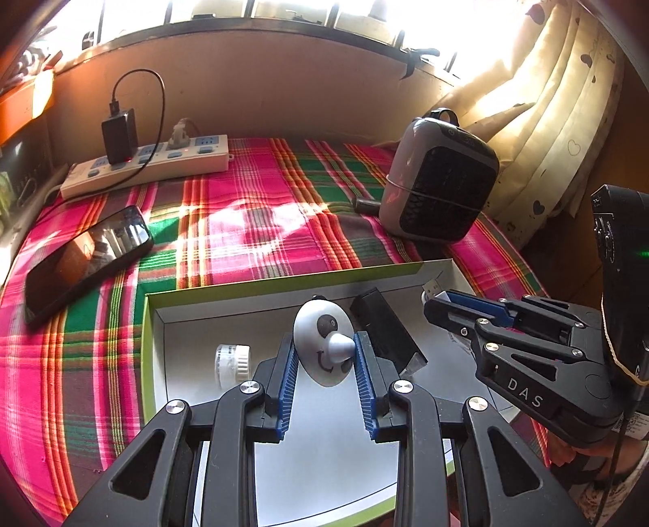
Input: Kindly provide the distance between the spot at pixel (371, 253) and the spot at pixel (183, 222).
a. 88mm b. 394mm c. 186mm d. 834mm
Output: c
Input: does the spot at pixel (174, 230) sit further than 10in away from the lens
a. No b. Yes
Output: a
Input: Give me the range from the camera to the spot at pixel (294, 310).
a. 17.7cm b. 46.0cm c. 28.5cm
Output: a
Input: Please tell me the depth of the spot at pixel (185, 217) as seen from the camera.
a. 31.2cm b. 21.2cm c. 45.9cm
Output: b
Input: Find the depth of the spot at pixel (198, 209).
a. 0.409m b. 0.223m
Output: b
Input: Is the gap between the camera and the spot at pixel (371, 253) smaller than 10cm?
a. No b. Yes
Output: a
